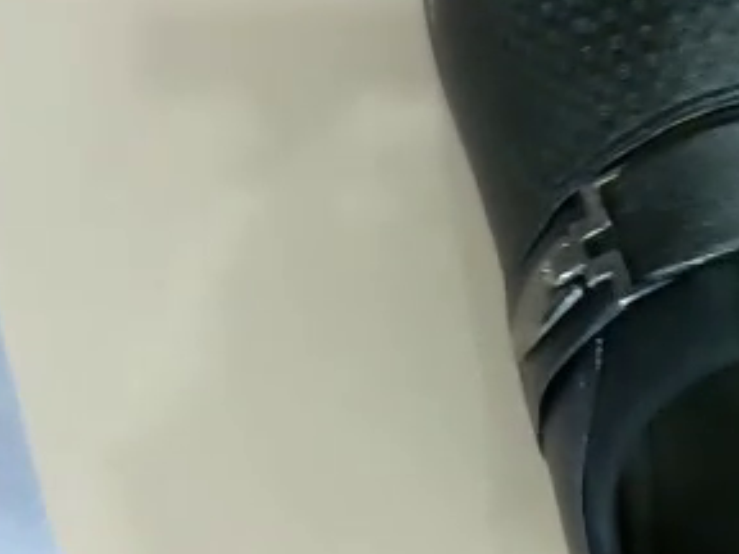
Operator: Estimate the camera's range to the buckled shoe at <683, 165>.
Robot: About 141 mm from the camera.
Operator: Estimate depth: point <186, 357>.
Robot: 241 mm.
Operator: What's nearer the camera in this picture, point <547, 85> or point <304, 255>?
Robot: Should be point <547, 85>.
Operator: What is the Euclidean distance between the buckled shoe at <683, 165> and point <304, 255>?
Robot: They're about 113 mm apart.
